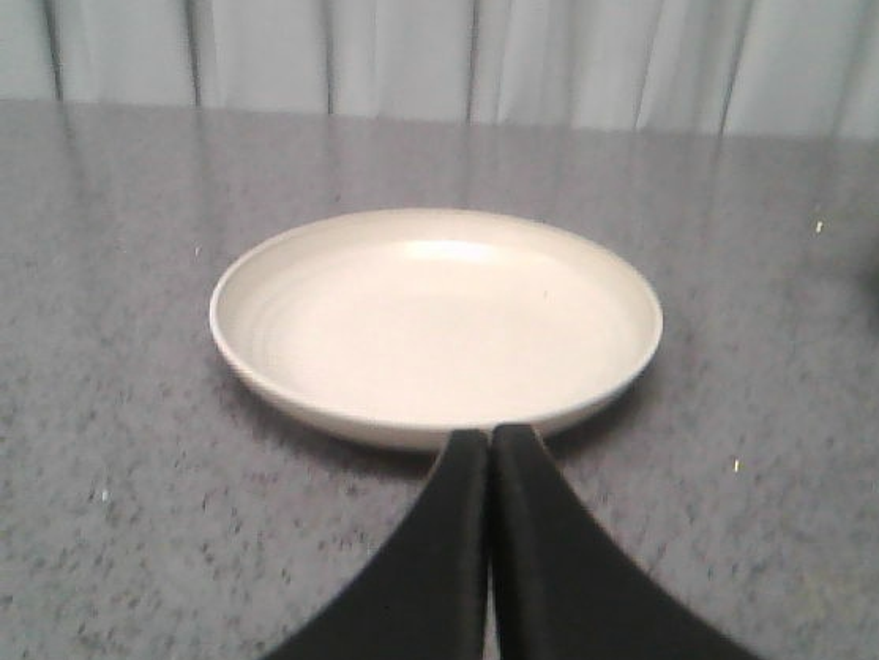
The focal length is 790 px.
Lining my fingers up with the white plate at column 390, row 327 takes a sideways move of 0.040 metres left.
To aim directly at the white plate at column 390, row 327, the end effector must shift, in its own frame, down.
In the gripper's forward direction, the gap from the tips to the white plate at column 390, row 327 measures 0.234 metres.
